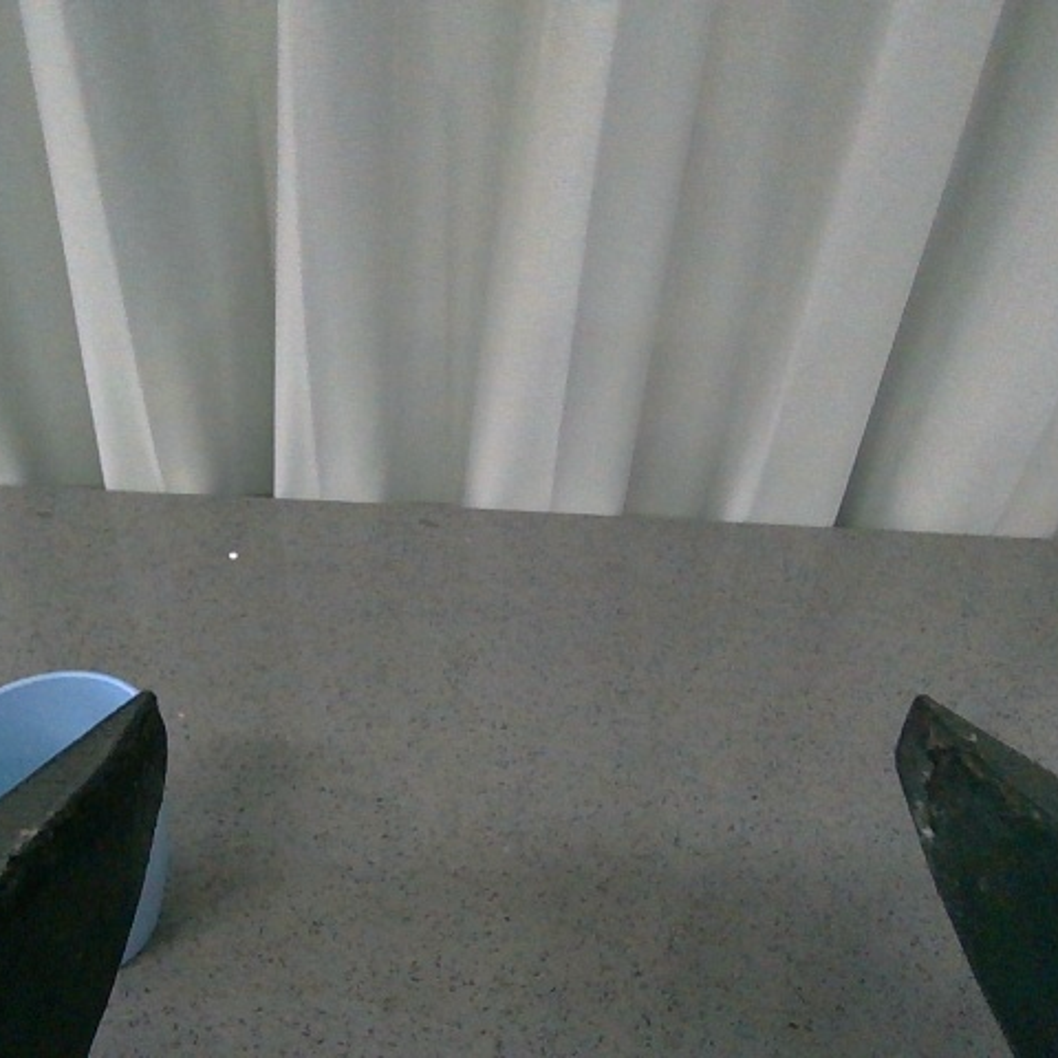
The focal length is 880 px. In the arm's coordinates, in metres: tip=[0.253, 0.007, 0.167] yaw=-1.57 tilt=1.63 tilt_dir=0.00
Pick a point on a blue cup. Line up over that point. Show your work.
Blue cup: at (25, 721)
Spot straight below the gripper: below the picture
Gap right in the picture ≈ -0.166 m
Gap up in the picture ≈ 0.193 m
Picture right, in the arm's axes = (cos(yaw), sin(yaw)) = (cos(-1.57), sin(-1.57)) = (0.001, -1.000)
Picture up, in the arm's axes = (-sin(yaw), cos(yaw)) = (1.000, 0.001)
Move = gap right × picture right + gap up × picture up = -0.166 × (0.001, -1.000) + 0.193 × (1.000, 0.001) = (0.193, 0.166) m
Target = tip + move = (0.253, 0.007) + (0.193, 0.166) = (0.446, 0.173) m
Length of the move = √(0.193² + 0.166²) = 0.255 m
Lined up before the move (within 0.02 m)? 0.255 ≥ 0.02, so no
